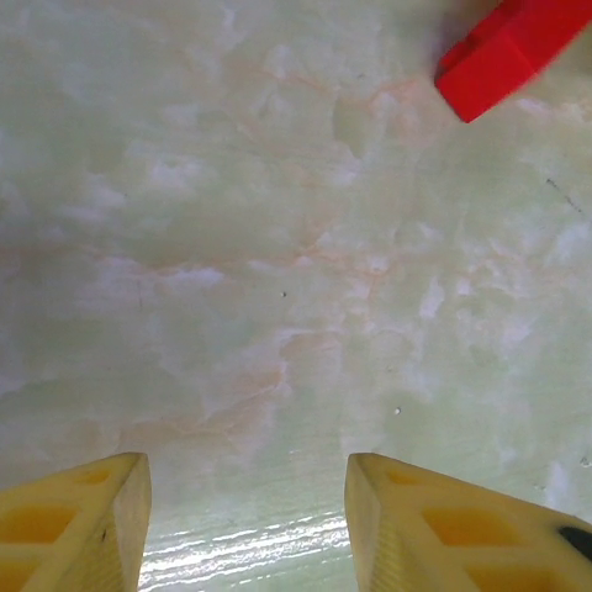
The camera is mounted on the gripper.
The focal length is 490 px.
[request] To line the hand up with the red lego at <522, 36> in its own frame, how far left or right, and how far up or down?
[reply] 8.2 cm right / 7.0 cm up.
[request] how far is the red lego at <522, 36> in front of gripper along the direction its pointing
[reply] 9.8 cm.
